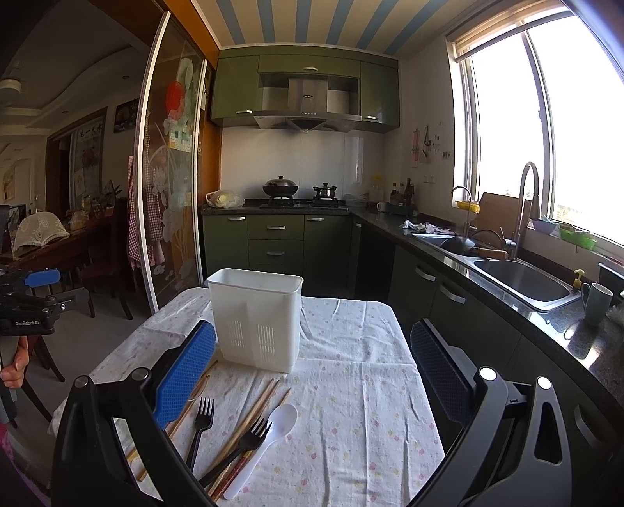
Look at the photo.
Query: Please compute the straight-line distance between the spot at pixel (376, 349) and the spot at pixel (179, 82). Give it in cm.
Result: ~187.1 centimetres
Query: The spot at pixel (163, 343) — depth? Give it in cm.
Result: ~41.1 centimetres
Query: I'd like the distance from the camera to the spot at pixel (179, 82). Give it in cm.
Result: ~114.6 centimetres
Query: The spot at pixel (376, 349) is less than 26 centimetres from camera, true? Return a boolean.
Result: false
Query: Where along the depth axis is the spot at pixel (429, 425), counting from the camera? Give it in cm.
Result: ~25.5 centimetres
Query: If you stretched a string from the spot at pixel (429, 425) straight to the spot at pixel (163, 343), how long would it be? Give it in cm.
Result: ~50.6 centimetres
